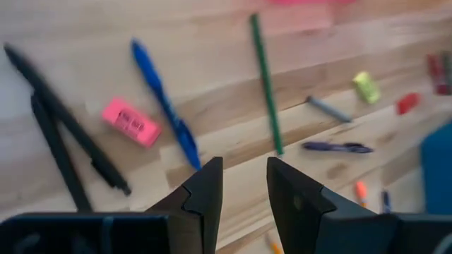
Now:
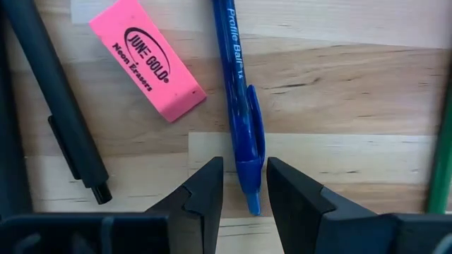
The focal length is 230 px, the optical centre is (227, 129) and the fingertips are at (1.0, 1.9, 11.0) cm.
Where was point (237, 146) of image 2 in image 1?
[184, 148]
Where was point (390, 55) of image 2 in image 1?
[234, 87]
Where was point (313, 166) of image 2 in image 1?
[221, 146]
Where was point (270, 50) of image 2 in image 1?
[185, 101]
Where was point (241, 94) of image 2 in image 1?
[178, 125]
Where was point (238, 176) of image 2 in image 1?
[188, 160]
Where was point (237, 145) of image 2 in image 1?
[184, 147]
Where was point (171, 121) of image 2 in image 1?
[148, 147]
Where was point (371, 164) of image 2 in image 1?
[245, 136]
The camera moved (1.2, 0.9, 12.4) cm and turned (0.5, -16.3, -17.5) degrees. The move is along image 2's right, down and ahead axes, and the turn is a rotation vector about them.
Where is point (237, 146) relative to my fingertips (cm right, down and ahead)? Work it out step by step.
Same point in image 1: (184, 148)
Lens distortion: small
With the camera's turn undone = (184, 148) rotated by (-0.5, 16.3, 17.5) degrees = (245, 146)
Disparity in x = 245 - 237 = 8 px, too small to triangulate
Depth by eye ~ 9.9 cm
Right of the camera = (x - centre x) * depth / focal length = (237 - 227) * 9.9 / 230 = 0.4 cm
Down from the camera = (y - centre y) * depth / focal length = (146 - 129) * 9.9 / 230 = 0.7 cm
From the fingertips = (right, down, depth) - fingertips = (0.4, 0.7, 9.9) - (1.0, 1.9, 11.0) = (-0.6, -1.2, -1.1) cm
Between the fingers? maybe
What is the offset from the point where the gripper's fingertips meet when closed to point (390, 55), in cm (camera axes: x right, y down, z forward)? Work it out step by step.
Same point in image 1: (234, 87)
Lens distortion: small
With the camera's turn undone = (234, 87) rotated by (-0.5, 16.3, 17.5) degrees = (314, 101)
Disparity in x = 314 - 390 = -76 px
Pixels from centre = 314 - 227 = 87 px
Depth = (focal length * move right - pixels from centre * move ahead) / disparity = (230 * 1.2 - 87 * 12.4) / (-76) = (276 - 1078.8) / (-76) = -802.8 / (-76) = 10.6 cm
Right of the camera = (x - centre x) * depth / focal length = (390 - 227) * 10.6 / 230 = 7.5 cm
Down from the camera = (y - centre y) * depth / focal length = (55 - 129) * 10.6 / 230 = -3.4 cm
From the fingertips = (right, down, depth) - fingertips = (7.5, -3.4, 10.6) - (1.0, 1.9, 11.0) = (6.5, -5.3, -0.4) cm
Between the fingers? no
